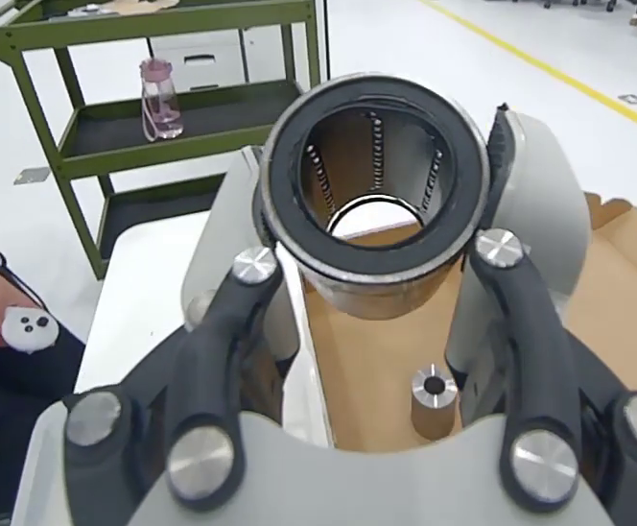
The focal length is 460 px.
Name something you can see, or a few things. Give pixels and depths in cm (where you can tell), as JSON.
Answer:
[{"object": "large steel cylinder bearing", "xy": [374, 203]}, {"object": "small metal bushing", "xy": [435, 400], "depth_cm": 38.8}]

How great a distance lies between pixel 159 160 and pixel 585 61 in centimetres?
252.1

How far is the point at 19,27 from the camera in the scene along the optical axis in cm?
90.6

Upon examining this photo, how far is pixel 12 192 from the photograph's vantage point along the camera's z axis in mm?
1955

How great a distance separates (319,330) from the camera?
0.517 m

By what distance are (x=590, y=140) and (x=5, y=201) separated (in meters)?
2.383

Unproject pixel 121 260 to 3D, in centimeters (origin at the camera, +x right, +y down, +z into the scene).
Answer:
(-25.4, -0.7, 64.8)

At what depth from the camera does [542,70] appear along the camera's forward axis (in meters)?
2.366

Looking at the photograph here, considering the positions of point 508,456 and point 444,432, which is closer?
point 508,456

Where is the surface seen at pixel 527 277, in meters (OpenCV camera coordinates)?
(0.038, 0.003, 0.083)

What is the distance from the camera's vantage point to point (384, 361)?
0.479 meters

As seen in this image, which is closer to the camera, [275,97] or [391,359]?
[391,359]

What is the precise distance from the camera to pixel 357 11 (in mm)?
3498

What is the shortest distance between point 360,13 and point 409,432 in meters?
3.725

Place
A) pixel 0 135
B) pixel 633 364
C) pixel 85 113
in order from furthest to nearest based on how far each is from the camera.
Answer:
pixel 0 135 → pixel 85 113 → pixel 633 364

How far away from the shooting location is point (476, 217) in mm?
98

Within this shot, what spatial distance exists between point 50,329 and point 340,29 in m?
3.080

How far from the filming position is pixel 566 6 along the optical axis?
3.384 meters
